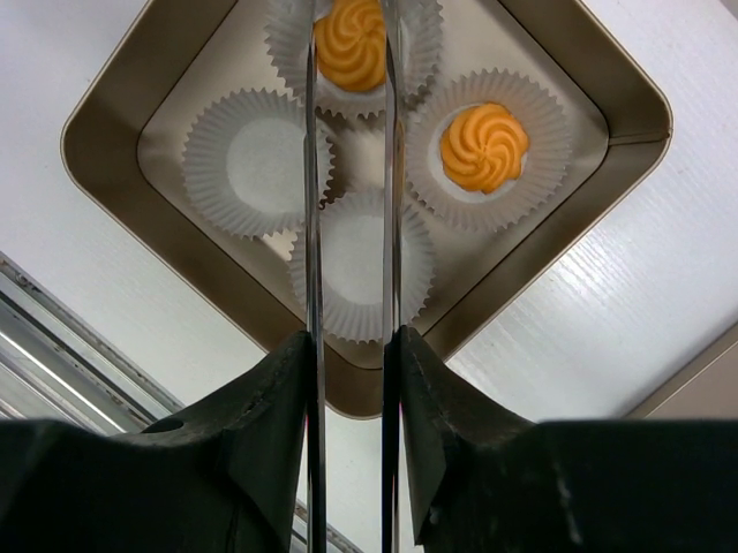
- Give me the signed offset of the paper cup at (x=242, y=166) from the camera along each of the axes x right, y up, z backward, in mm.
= (-65, 57, -230)
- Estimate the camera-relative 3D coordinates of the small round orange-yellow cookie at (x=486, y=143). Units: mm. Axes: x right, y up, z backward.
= (53, 63, -211)
